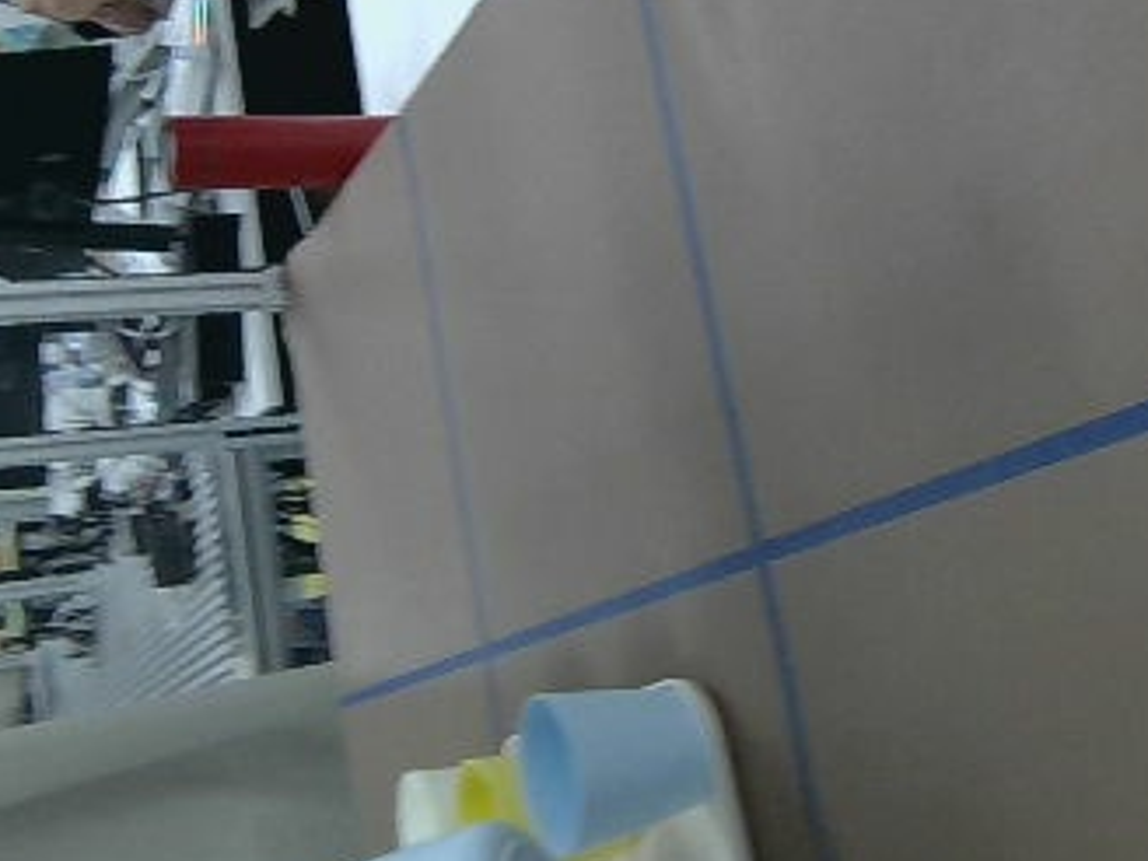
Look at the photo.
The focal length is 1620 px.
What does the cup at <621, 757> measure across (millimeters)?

65 mm

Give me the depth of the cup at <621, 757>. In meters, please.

0.761 m

